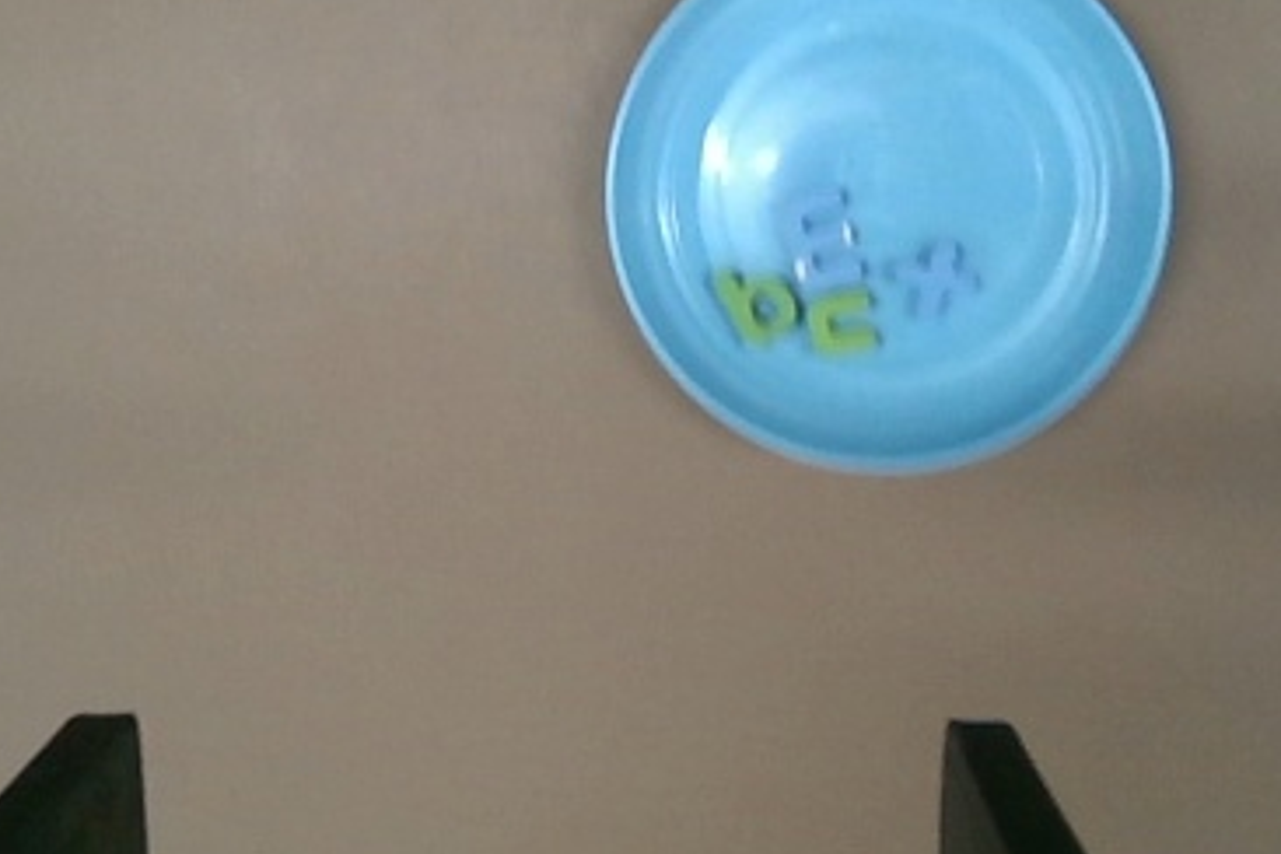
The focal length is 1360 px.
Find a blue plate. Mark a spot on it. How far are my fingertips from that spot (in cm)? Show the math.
Where the fingertips would meet: pixel (542, 797), depth ≈ 16.4 cm
Blue plate: pixel (890, 190), depth ≈ 50.7 cm
Ahead = object depth - fingertip depth = 50.7 - 16.4 = 34.3 cm
Right of the fingertips ≈ 10.9 cm
Down from the fingertips ≈ -9.7 cm
Distance = √(ahead² + right² + down²) = √(34.3² + 10.9² + (-9.7)²) = 37.3 cm
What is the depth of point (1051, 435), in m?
0.510
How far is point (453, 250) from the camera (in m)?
0.542
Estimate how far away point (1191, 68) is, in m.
0.490
